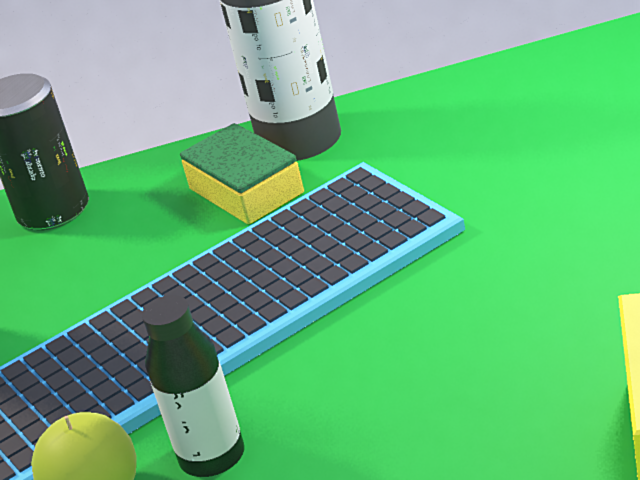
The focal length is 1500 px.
### Where along the depth axis is the keyboard @ (226, 302), counting from the camera (m)?
Along the camera's viewing axis, the keyboard @ (226, 302) is 1.12 m out.

### How far from the camera would you say the can @ (37, 155) is (m)?
Looking through the camera, the can @ (37, 155) is about 1.24 m away.

### Depth estimate for the sponge @ (242, 173), please. Measure in m.
The sponge @ (242, 173) sits 1.23 m from the camera.

